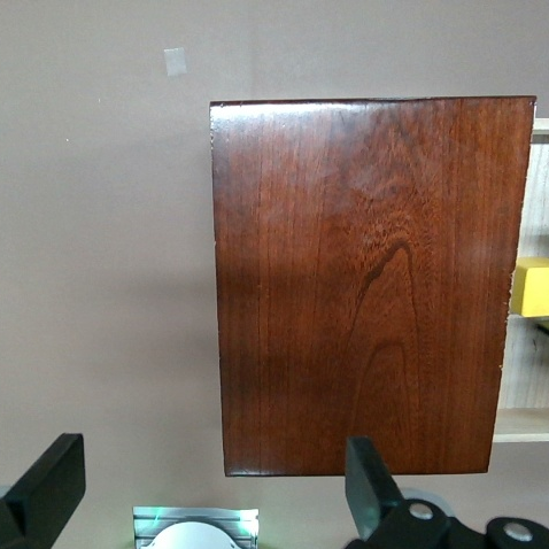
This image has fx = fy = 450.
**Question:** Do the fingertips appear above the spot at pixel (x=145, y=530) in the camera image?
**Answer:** Yes.

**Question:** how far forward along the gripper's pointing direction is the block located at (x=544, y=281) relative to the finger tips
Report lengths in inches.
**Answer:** 10.3 inches.

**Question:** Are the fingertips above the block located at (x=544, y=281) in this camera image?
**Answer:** No.

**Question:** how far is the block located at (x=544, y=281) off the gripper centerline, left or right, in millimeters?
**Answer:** That's 298 millimeters right.

